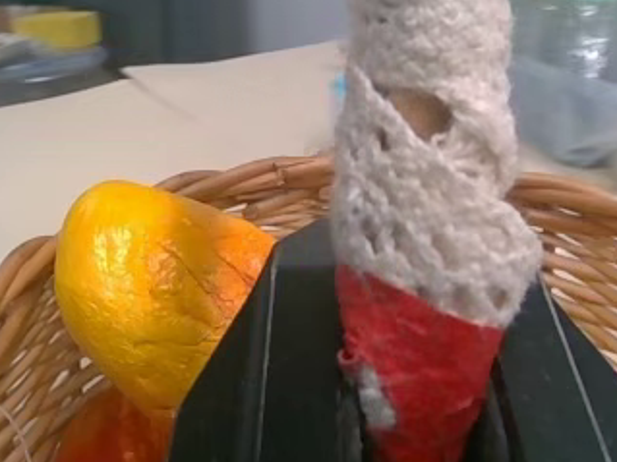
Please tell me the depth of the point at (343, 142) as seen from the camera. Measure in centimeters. 6.2 cm
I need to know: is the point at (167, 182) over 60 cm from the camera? Nope
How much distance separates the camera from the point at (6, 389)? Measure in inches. 7.8 in
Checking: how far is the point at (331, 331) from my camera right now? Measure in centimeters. 6.4 cm
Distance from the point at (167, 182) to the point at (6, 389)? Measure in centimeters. 8.3 cm
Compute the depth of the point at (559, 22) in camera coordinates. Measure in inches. 21.9 in
